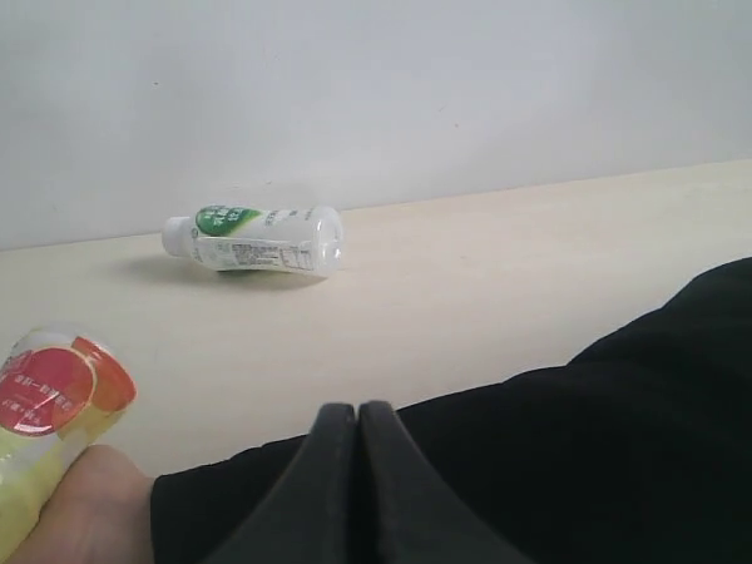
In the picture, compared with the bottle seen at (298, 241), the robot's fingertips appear lower.
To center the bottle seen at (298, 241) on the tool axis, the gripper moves 41 mm left and 87 mm down.
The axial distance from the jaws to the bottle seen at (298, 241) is 421 mm.
